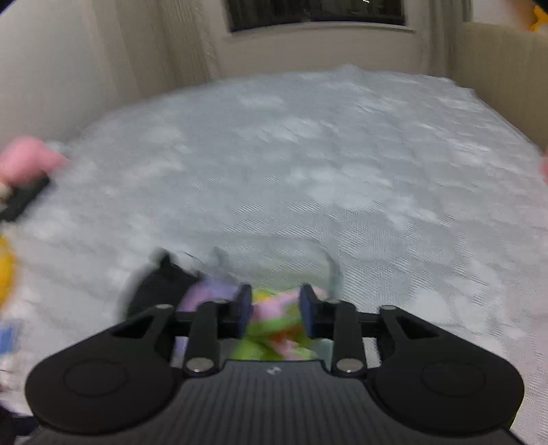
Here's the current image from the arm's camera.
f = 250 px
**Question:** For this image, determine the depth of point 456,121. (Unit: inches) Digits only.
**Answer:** 17.6

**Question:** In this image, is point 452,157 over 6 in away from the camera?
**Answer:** Yes

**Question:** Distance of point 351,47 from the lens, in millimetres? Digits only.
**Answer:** 1409

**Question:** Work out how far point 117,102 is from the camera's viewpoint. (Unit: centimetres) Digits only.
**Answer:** 126.6

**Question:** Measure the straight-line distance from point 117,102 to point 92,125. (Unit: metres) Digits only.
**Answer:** 0.257

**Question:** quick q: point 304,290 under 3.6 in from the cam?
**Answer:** No

